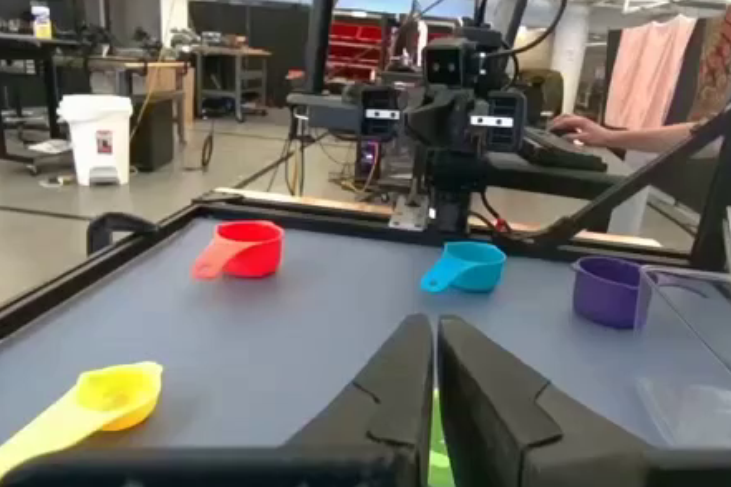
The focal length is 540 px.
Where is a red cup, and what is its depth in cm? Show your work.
Location: (242, 254)
Edge pixels: (203, 250), (281, 248)
Span in pixels = √((281 - 203)² + (250 - 248)²) = 78 px
Physical span ≈ 8.8 cm
Distance = focal length · physical span / span in pixels = 540 · 8.8 / 78 = 60.9 cm
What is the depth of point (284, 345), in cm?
47.1
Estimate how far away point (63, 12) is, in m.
3.681
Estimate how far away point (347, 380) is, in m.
0.430
